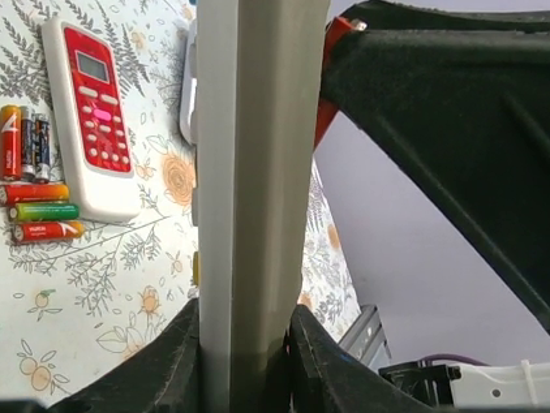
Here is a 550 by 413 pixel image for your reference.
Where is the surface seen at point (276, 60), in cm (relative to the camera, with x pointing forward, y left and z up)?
(7.9, 0.0, 2.2)

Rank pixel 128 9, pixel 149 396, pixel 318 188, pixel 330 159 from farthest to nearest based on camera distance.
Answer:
pixel 330 159
pixel 318 188
pixel 128 9
pixel 149 396

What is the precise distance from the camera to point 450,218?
0.113m

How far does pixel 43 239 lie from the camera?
0.278m

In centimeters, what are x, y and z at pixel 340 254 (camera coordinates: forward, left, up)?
(76.1, -9.7, -7.2)

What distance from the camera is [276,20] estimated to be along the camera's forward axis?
0.076 m

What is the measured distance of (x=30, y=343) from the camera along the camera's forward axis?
257 millimetres

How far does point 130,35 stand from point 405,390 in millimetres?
410

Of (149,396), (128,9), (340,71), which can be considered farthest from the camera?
(128,9)

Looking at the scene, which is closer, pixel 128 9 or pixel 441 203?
pixel 441 203

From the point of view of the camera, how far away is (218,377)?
0.331 ft

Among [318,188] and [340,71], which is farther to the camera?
[318,188]

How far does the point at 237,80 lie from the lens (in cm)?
7.9

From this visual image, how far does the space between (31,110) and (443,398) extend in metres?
0.423

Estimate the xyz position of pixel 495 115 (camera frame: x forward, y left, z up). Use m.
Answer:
(0.104, -0.044, 0.018)

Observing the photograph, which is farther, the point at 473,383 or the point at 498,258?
the point at 473,383

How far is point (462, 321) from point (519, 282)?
2.349 ft

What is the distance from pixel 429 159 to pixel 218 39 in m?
0.052

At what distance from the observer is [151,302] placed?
0.352 meters

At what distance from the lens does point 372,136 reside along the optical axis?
0.344 feet

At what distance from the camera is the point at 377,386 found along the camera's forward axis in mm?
85

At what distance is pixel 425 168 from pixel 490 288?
719mm

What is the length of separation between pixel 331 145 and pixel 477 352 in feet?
1.277
